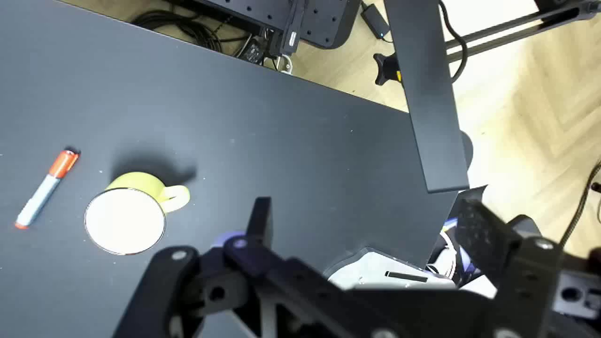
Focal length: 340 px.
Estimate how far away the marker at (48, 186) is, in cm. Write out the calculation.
Actual span ~ 14.0 cm
Edge pixels: (20, 228), (74, 148)
Span in pixels = sqrt((74 - 20)**2 + (228 - 148)**2) = 97 px
Distance from the camera = focal length * actual span / span in pixels = 340 * 14.0 / 97 = 49.1 cm
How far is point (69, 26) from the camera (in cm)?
43.5
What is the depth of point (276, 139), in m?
0.547
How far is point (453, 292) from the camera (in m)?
0.095
